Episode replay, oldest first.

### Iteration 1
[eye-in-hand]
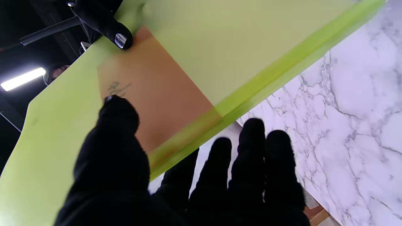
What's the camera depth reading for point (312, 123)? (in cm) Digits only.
29.9

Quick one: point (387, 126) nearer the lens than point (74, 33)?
Yes

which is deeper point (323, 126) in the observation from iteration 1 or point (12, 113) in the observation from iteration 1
point (12, 113) in the observation from iteration 1

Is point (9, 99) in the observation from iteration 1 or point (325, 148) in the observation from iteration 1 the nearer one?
point (325, 148) in the observation from iteration 1


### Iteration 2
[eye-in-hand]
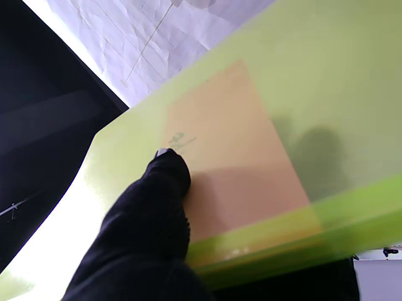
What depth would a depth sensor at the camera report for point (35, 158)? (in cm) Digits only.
210.3

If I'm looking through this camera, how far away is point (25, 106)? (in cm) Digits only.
225.1

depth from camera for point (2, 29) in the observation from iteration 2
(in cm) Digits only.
250.3

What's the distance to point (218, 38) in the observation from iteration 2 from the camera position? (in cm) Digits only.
59.3

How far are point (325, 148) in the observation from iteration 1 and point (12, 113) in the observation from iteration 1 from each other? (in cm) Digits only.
374.9

